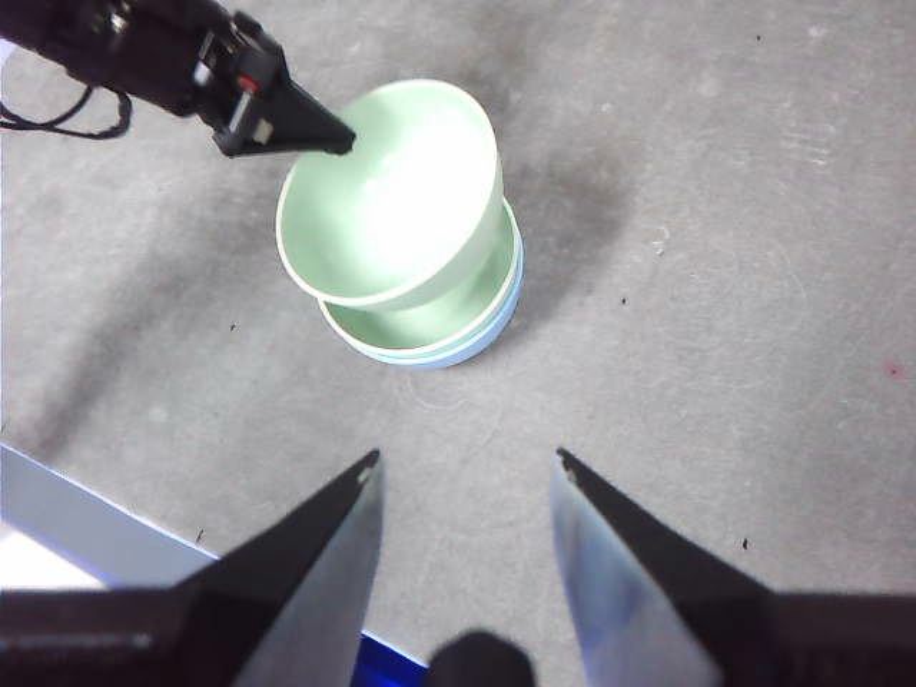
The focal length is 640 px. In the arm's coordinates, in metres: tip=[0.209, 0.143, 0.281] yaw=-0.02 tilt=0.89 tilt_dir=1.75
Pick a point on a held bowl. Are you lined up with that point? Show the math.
Held bowl: pixel (388, 193)
Spot straight below the gripper: (573, 608)
Offset right in the image ≈ -0.091 m
Offset up in the image ≈ 0.228 m
Image right, in the arm's axes = (cos(yaw), sin(yaw)) = (cos(-0.02), sin(-0.02)) = (1.000, -0.020)
Image up, in the arm's axes = (-sin(yaw), cos(yaw)) = (0.020, 1.000)
Move = offset right × image right + offset up × image up = -0.091 × (1.000, -0.020) + 0.228 × (0.020, 1.000) = (-0.086, 0.230) m
Goal = tip + move = (0.209, 0.143) + (-0.086, 0.230) = (0.123, 0.373) m
Distance to move = √((-0.086)² + 0.230²) = 0.246 m
Lined up (within 0.02 m)? 0.246 ≥ 0.02, so no
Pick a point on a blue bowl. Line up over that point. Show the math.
Blue bowl: pixel (504, 307)
Spot straight below the gripper: (573, 608)
Offset right in the image ≈ -0.026 m
Offset up in the image ≈ 0.164 m
Image right, in the arm's axes = (cos(yaw), sin(yaw)) = (cos(-0.02), sin(-0.02)) = (1.000, -0.020)
Image up, in the arm's axes = (-sin(yaw), cos(yaw)) = (0.020, 1.000)
Move = offset right × image right + offset up × image up = -0.026 × (1.000, -0.020) + 0.164 × (0.020, 1.000) = (-0.023, 0.165) m
Goal = tip + move = (0.209, 0.143) + (-0.023, 0.165) = (0.186, 0.308) m
Distance to move = √((-0.023)² + 0.165²) = 0.167 m
Lined up already (within 0.02 m)? 0.167 ≥ 0.02, so no
